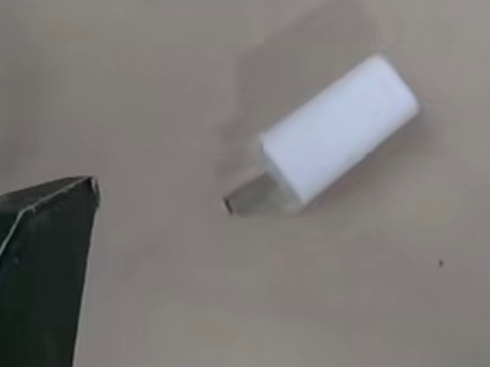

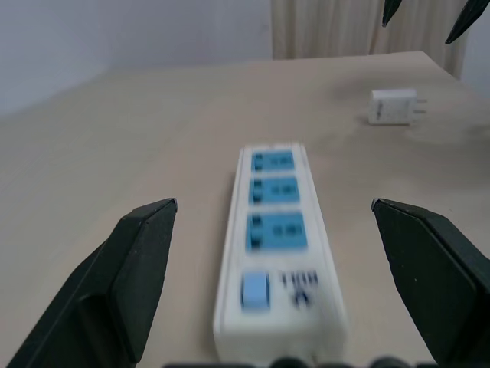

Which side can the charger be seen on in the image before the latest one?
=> right
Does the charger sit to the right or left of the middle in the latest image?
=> right
